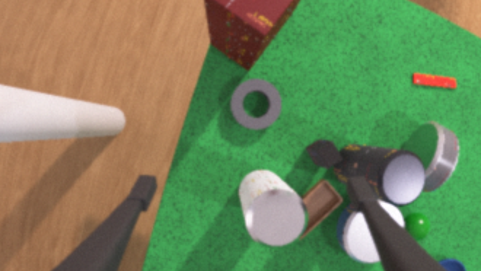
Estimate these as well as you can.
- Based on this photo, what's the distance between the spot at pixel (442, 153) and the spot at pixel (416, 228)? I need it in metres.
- 0.11 meters
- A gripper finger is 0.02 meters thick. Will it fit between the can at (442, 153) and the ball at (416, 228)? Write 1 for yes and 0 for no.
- 1
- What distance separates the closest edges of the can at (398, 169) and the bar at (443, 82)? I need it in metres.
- 0.11 meters
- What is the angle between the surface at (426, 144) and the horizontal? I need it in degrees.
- 90°
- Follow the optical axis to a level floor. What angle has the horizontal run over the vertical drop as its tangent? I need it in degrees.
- 3°
